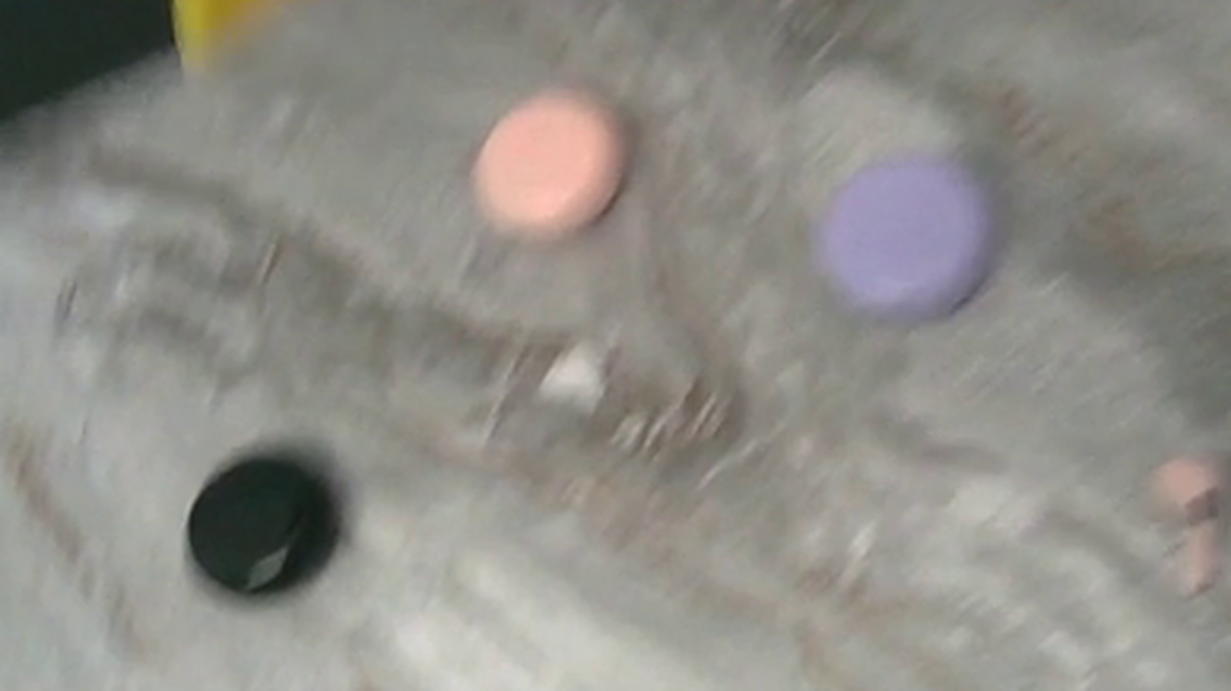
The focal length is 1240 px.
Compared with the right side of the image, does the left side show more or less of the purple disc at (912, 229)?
less

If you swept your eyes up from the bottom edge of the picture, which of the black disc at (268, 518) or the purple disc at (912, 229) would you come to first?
the black disc

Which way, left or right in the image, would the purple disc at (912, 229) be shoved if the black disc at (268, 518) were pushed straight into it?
right

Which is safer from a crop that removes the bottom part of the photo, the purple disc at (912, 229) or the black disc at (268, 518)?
the purple disc

